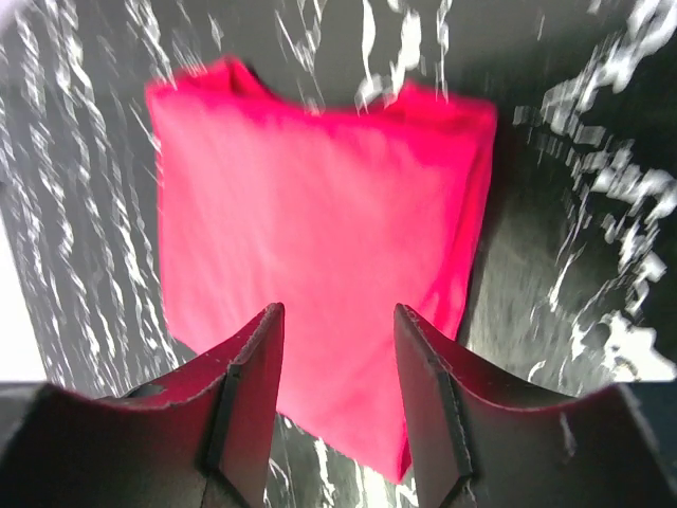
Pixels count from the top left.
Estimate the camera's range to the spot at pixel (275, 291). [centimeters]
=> 26.8 cm
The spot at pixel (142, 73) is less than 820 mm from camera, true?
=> yes
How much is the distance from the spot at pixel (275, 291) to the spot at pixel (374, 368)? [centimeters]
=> 8.1 cm
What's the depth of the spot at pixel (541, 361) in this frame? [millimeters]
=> 216 mm
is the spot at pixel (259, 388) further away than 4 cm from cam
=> yes
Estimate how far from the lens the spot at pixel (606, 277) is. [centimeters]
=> 19.0 cm
